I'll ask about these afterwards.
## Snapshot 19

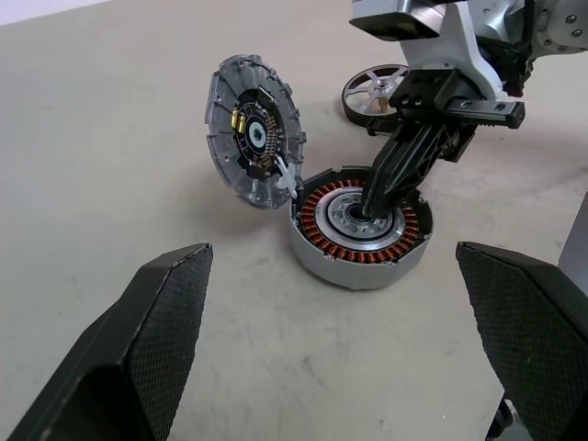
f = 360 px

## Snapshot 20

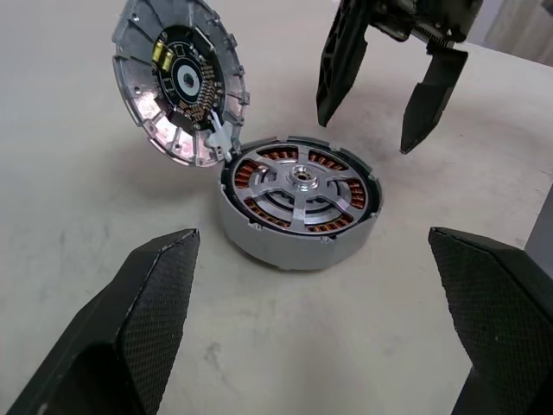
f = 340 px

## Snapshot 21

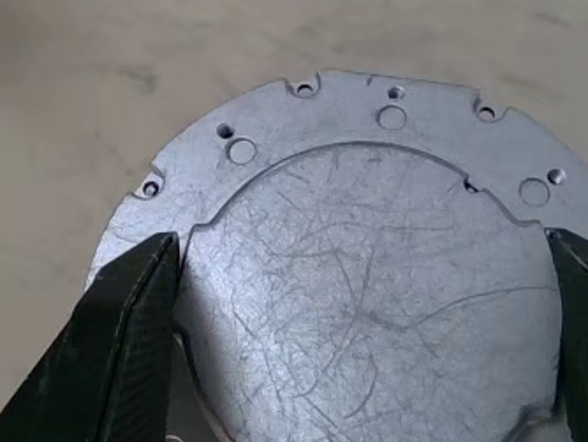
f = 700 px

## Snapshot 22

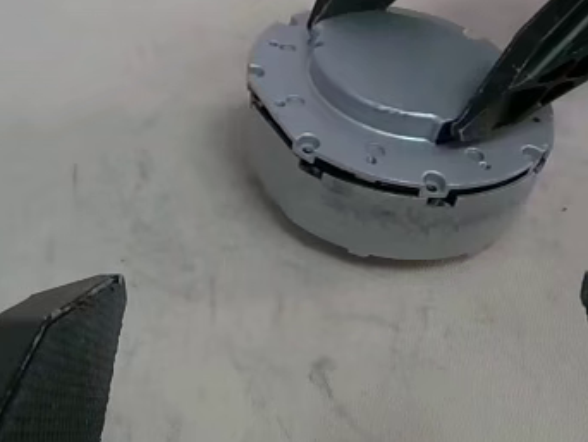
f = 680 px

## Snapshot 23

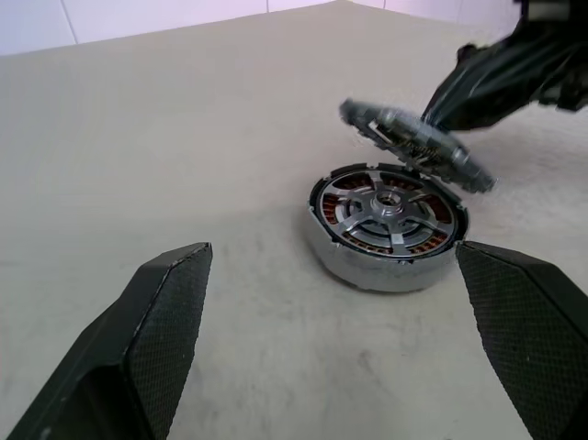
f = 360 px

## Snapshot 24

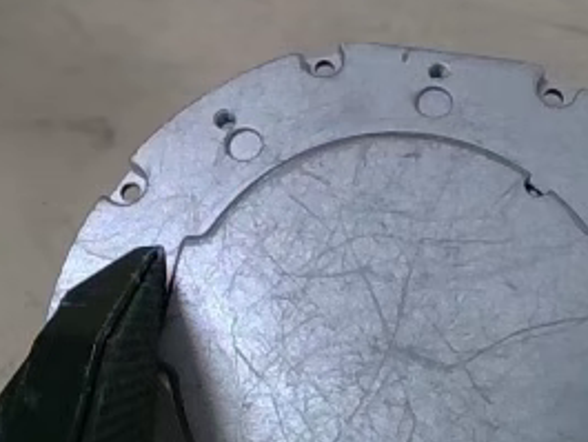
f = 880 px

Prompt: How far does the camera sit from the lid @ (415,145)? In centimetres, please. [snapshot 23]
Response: 16.4 cm

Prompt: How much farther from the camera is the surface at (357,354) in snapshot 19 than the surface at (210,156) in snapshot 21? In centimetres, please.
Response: 5.6 cm

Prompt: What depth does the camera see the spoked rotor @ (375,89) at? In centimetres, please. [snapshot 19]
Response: 30.3 cm

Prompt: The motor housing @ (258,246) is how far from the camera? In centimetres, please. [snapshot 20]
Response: 16.6 cm

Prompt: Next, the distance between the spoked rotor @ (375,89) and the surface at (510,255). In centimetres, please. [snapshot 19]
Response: 25.2 cm

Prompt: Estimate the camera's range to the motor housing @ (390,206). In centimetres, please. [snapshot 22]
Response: 18.3 cm

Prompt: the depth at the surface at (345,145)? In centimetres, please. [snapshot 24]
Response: 11.0 cm

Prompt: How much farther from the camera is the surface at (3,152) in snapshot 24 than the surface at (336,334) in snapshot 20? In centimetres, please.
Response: 3.1 cm

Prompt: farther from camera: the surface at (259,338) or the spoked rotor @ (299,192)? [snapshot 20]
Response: the spoked rotor @ (299,192)

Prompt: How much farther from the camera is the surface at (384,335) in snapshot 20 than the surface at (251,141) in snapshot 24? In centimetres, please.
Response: 3.9 cm

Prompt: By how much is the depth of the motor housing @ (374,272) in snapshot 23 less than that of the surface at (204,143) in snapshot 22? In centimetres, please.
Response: 7.3 cm

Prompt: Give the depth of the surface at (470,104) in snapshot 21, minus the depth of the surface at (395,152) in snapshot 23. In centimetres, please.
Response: -6.7 cm

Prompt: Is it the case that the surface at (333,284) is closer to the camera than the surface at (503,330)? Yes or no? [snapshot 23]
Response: no

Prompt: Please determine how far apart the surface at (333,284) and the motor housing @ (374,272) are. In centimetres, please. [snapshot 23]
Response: 2.4 cm

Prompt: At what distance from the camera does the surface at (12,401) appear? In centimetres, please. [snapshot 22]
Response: 6.4 cm

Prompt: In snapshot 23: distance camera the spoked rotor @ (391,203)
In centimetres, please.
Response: 19.0 cm

